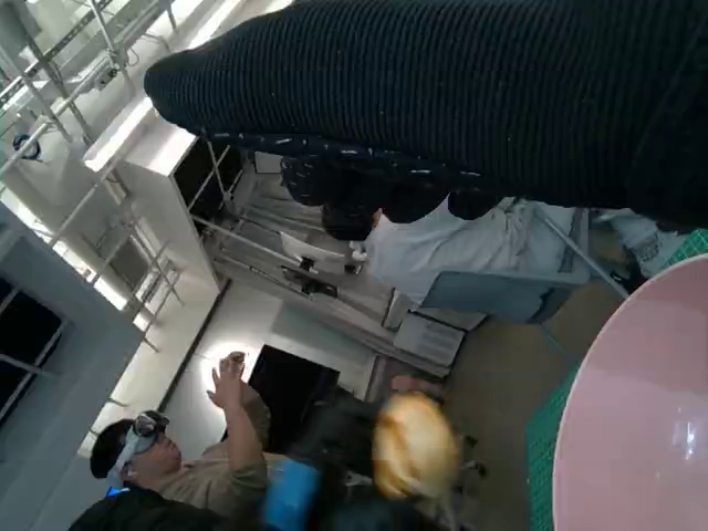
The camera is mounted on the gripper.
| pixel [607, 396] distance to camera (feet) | 1 |
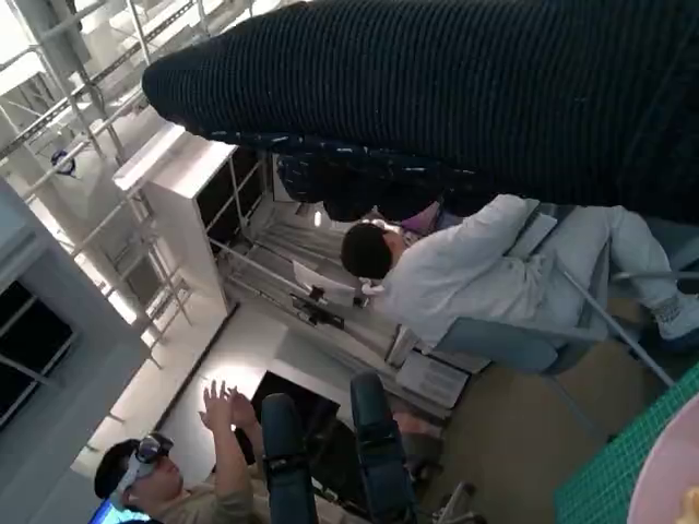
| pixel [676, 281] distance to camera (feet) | 4 |
